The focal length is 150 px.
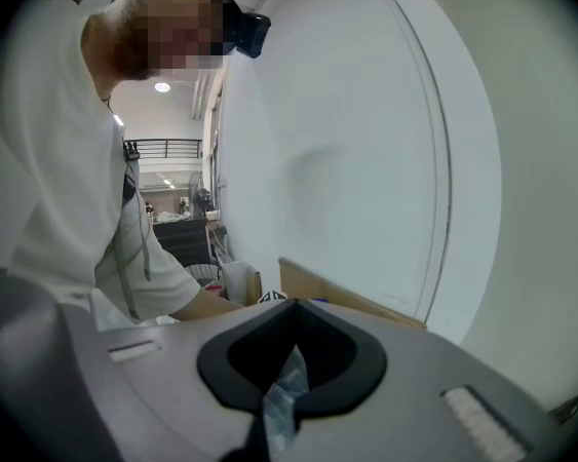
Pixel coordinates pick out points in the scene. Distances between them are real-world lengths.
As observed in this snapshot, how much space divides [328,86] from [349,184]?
0.369 m

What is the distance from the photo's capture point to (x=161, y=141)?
400.2 cm

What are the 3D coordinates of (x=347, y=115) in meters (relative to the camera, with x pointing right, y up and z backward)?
(0.171, 0.343, -0.377)

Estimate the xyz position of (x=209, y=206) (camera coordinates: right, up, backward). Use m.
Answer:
(-1.169, 0.348, -2.158)

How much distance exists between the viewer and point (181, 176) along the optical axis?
190.25 inches

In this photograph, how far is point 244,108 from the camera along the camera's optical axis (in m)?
1.070

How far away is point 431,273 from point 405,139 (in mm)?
304

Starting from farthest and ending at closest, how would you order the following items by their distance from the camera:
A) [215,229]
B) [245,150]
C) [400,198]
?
1. [215,229]
2. [245,150]
3. [400,198]

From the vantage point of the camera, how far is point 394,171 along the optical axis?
30.5 centimetres

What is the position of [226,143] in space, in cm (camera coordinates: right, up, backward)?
(-73.6, 101.0, -159.6)

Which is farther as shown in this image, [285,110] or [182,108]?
[182,108]

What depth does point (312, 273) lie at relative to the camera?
57.4cm

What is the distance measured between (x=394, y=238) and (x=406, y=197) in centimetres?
10.0

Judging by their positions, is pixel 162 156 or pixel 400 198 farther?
pixel 162 156

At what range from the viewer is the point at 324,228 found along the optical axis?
0.514 m

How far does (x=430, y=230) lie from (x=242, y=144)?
1.303m

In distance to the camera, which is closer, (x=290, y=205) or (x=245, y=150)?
(x=290, y=205)

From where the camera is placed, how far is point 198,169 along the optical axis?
490.0cm

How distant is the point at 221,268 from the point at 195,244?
11.61 inches

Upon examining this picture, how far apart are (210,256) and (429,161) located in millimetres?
1434

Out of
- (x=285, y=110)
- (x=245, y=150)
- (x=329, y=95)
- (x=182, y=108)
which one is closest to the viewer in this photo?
(x=329, y=95)

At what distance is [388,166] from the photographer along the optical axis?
1.035 ft

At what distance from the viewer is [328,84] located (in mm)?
404
